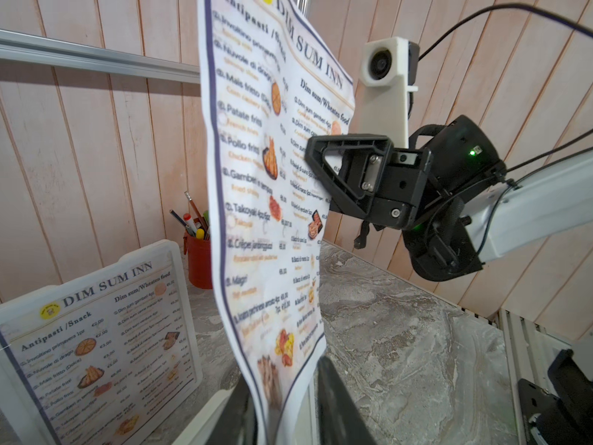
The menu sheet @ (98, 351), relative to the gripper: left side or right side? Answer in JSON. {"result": "left"}
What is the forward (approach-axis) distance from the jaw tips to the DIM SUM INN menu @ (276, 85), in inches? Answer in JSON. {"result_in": 3}
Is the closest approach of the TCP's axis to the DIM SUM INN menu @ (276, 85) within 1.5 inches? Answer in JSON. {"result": false}
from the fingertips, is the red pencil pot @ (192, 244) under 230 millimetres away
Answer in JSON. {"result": false}
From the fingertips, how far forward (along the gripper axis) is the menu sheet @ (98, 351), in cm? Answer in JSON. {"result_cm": 10}
